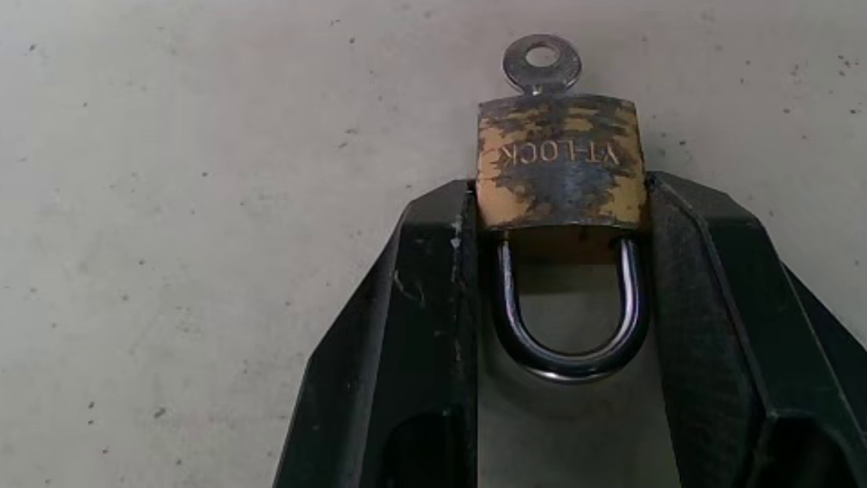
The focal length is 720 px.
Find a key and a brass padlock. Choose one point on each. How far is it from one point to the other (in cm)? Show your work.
Key: pixel (543, 62), depth ≈ 10.8 cm
Brass padlock: pixel (561, 164), depth ≈ 9.2 cm
Offset in the image plane ≈ 1.5 cm
Depth offset = 10.8 − 9.2 = 1.6 cm
Distance = √(offset in the image plane² + depth offset²) = √(1.5² + 1.6²) = 2.2 cm
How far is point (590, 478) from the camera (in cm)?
8.7
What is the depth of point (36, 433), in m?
0.090
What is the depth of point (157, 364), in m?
0.095
